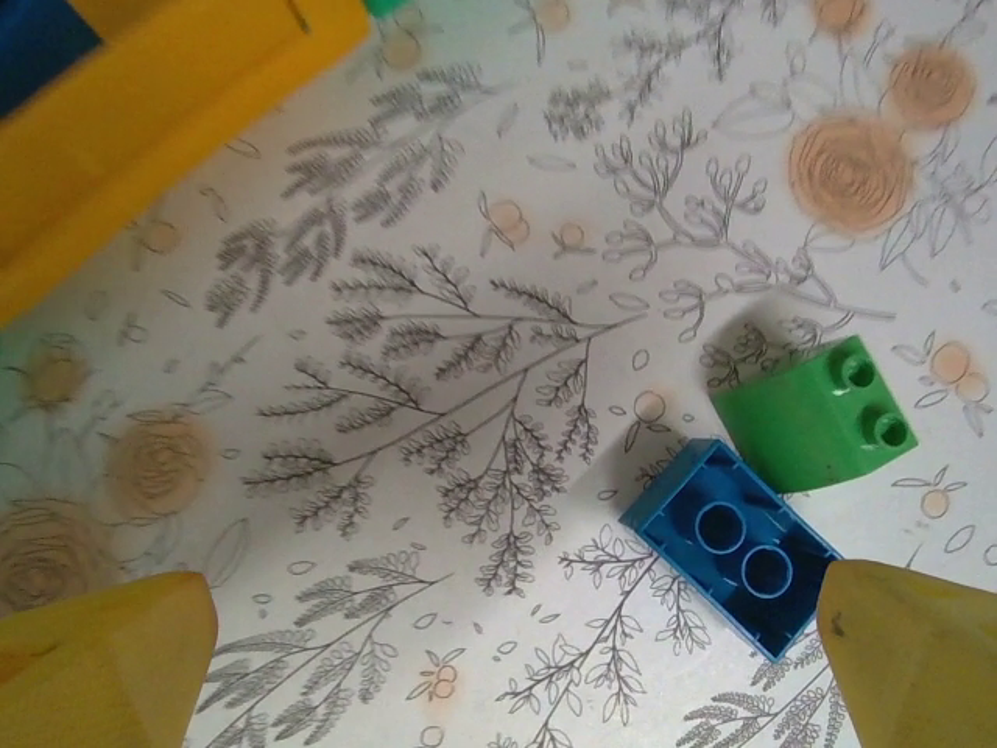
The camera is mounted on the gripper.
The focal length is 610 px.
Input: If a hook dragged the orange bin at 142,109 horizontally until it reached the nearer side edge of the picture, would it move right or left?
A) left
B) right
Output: A)
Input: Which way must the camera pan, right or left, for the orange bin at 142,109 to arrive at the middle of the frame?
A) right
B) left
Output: B)
